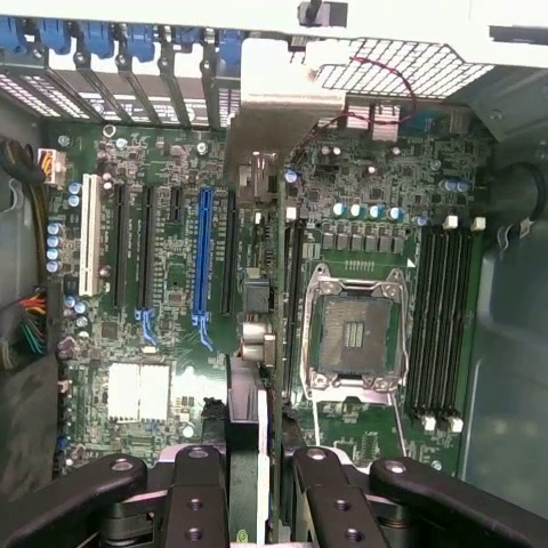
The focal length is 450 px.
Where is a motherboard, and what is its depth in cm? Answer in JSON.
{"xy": [161, 254], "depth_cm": 33.1}
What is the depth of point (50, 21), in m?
0.198
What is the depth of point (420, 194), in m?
0.328
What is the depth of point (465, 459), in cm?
33.7
